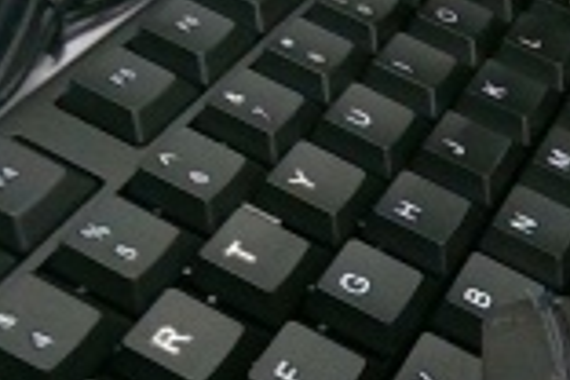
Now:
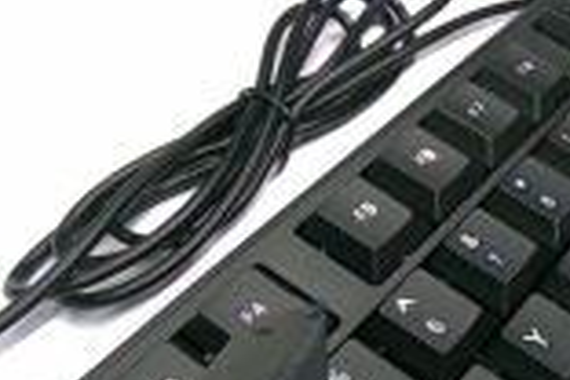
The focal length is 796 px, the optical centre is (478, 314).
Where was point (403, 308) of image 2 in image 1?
[165, 163]
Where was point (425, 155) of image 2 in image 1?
[188, 21]
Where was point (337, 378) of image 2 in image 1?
[97, 230]
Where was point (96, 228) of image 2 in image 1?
out of view
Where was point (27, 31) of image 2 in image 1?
out of view
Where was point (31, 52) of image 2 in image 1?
out of view
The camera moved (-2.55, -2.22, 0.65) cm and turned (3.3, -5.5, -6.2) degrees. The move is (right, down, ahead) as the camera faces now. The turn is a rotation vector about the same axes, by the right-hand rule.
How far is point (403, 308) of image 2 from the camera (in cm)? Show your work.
Same point in image 1: (165, 163)
Lens distortion: small
Without the rotation = (165, 163) rotated by (-3.3, 5.5, 6.2) degrees = (268, 186)
Shift in x = 268 - 403 = -135 px
Pixels from centre = 268 - 478 = -210 px
Depth = (focal length × move right - pixels from centre × move ahead) / shift = (796 × (-2.55) - (-210) × 0.65) / (-135) = (-2029.8 - (-136.5)) / (-135) = -1893.3 / (-135) = 14.0 cm
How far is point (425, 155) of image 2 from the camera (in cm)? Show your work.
Same point in image 1: (188, 21)
Lens distortion: small
Without the rotation = (188, 21) rotated by (-3.3, 5.5, 6.2) degrees = (305, 55)
Shift in x = 305 - 425 = -120 px
Pixels from centre = 305 - 478 = -173 px
Depth = (focal length × move right - pixels from centre × move ahead) / shift = (796 × (-2.55) - (-173) × 0.65) / (-120) = (-2029.8 - (-112.45)) / (-120) = -1917.35 / (-120) = 16.0 cm
